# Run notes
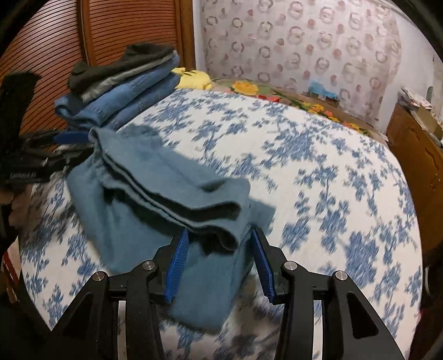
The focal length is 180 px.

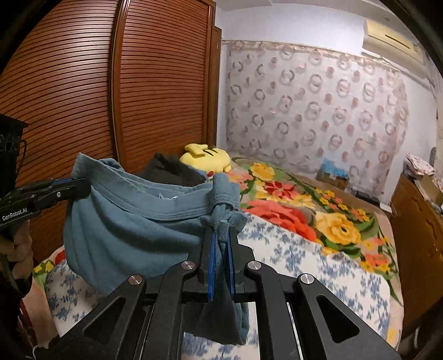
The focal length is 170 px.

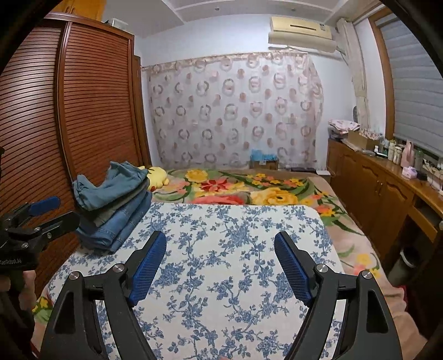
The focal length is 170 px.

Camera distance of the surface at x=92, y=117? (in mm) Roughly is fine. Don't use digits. Seven hundred sixty-nine millimetres
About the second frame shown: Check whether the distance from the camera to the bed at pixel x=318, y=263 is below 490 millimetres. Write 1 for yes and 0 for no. 1
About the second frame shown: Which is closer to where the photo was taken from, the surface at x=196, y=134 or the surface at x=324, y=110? The surface at x=196, y=134
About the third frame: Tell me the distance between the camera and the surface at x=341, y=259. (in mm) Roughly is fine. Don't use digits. Five hundred forty-nine millimetres
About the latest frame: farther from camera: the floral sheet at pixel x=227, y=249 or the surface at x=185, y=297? The floral sheet at pixel x=227, y=249
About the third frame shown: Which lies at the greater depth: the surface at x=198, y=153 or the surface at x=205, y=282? The surface at x=198, y=153
